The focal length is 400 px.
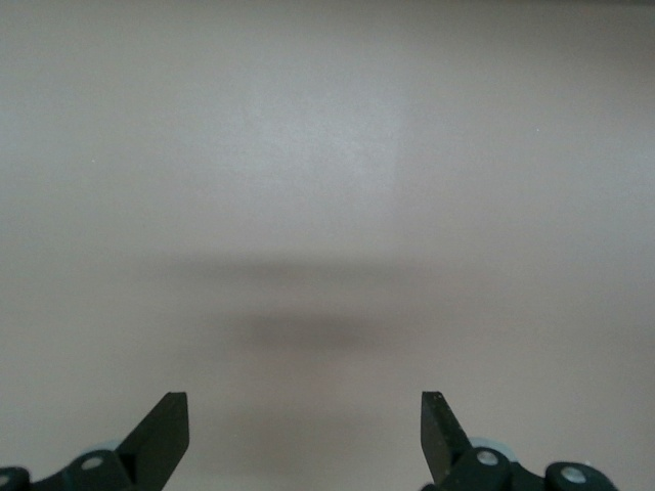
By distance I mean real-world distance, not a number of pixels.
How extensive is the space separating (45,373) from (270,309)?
297mm

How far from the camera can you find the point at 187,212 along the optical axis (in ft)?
1.544

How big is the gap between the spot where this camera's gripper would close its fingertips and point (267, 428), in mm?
397

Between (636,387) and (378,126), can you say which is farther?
(636,387)

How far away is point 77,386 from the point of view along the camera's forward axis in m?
0.498

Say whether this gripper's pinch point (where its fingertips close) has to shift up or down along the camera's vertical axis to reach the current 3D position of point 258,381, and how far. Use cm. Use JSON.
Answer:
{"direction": "down", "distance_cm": 10.6}

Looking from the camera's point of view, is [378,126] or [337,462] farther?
[337,462]

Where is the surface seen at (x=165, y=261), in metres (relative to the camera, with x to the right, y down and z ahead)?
(-0.200, 0.014, 0.479)

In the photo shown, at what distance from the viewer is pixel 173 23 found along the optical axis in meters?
0.439

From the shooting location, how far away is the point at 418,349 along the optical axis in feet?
1.661

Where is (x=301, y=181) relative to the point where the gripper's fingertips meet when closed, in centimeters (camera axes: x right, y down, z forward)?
(-2.4, -14.3, 30.7)

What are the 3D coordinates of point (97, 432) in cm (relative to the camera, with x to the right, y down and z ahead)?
(-30.2, 23.6, 50.9)

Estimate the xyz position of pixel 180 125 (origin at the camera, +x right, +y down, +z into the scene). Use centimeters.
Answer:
(-17.3, -14.4, 45.6)

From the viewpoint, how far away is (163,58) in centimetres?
44.4

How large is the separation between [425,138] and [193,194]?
0.281 metres

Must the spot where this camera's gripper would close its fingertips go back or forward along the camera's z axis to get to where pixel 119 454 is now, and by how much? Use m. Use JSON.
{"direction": "back", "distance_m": 0.051}

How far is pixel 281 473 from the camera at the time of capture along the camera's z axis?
0.526 m

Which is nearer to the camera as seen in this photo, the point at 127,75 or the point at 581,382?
the point at 127,75

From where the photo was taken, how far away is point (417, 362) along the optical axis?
0.509 metres

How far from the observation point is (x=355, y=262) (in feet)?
1.599

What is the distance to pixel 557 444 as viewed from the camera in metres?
0.530

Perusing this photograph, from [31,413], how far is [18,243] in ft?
0.719

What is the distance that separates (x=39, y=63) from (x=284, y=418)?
50.9cm

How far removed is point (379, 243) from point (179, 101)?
0.285 meters

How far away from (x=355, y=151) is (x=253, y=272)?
0.190m
